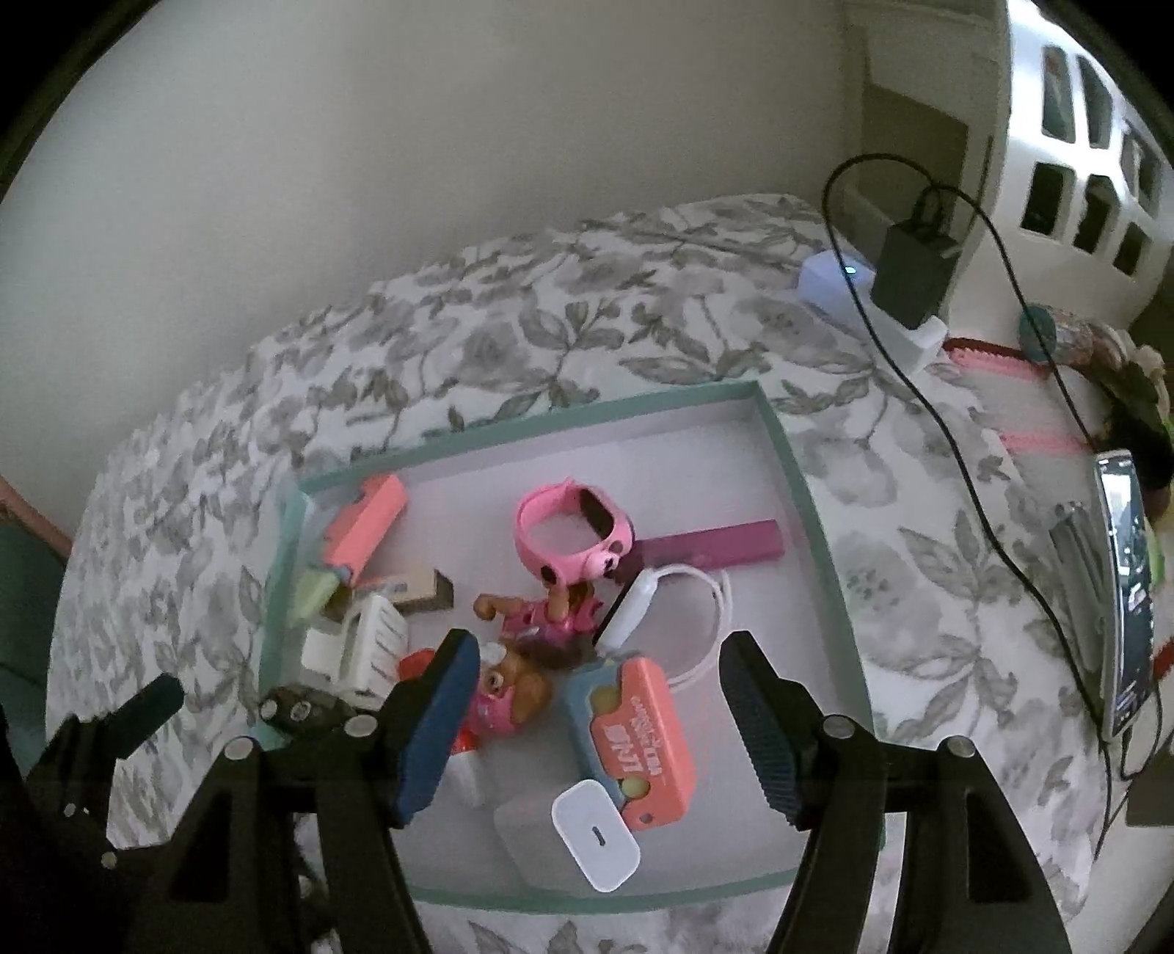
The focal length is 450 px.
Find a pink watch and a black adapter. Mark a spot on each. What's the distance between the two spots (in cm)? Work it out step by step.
Pink watch: pixel (609, 521), depth: about 20.1 cm
Black adapter: pixel (919, 256), depth: about 18.4 cm
Difference in the image plane: about 24.5 cm
Depth difference = 20.1 - 18.4 = 1.7 cm
Distance = sqrt(difference in the image plane^2 + depth difference^2) = sqrt(24.5^2 + 1.7^2) = 24.6 cm
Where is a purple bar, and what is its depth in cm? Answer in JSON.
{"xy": [719, 548], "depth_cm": 20.2}
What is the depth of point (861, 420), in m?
0.233
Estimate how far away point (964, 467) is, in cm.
19.8
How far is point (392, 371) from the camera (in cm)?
32.5
